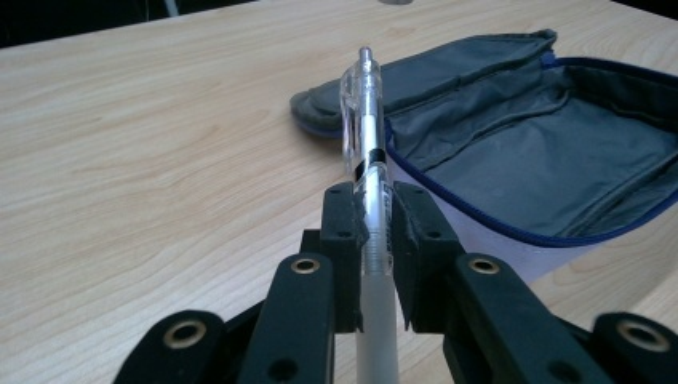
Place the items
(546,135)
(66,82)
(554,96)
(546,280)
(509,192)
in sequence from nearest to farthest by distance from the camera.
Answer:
1. (546,280)
2. (509,192)
3. (546,135)
4. (554,96)
5. (66,82)

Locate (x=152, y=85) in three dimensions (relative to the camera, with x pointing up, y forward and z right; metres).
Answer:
(0.096, 0.309, -0.167)

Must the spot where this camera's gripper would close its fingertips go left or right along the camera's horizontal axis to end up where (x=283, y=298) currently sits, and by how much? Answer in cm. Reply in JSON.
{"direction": "left", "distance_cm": 1.9}

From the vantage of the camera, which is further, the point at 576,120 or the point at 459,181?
the point at 576,120

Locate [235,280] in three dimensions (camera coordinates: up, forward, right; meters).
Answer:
(-0.046, 0.180, -0.054)

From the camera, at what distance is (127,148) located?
0.820 ft

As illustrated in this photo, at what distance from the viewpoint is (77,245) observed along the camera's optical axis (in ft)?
0.629

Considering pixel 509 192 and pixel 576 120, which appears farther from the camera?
pixel 576 120

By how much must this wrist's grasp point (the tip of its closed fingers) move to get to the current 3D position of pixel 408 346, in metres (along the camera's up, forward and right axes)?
(-0.063, 0.045, 0.022)

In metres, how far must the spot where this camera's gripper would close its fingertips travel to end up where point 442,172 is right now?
0.128

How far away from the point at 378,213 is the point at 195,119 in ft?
0.741

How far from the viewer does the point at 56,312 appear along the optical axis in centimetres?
16.6

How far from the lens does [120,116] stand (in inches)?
10.91

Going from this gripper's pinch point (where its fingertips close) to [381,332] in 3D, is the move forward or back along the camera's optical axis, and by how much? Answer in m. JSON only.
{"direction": "back", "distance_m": 0.028}

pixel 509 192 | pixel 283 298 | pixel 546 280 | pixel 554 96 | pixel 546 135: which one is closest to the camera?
pixel 283 298

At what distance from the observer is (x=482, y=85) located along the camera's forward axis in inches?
9.90

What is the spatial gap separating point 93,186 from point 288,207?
129mm

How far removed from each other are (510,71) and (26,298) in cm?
33.3

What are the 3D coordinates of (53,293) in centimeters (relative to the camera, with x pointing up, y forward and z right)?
(-5.1, 17.3, -14.3)

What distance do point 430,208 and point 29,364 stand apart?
184mm

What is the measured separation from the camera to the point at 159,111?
282 mm

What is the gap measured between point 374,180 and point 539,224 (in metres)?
0.139

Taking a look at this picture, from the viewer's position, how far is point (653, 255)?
19.3 cm

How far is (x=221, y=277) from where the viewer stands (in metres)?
0.180

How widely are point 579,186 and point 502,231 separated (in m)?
0.111

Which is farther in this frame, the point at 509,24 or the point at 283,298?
the point at 509,24

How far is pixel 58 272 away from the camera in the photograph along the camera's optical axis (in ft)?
0.592
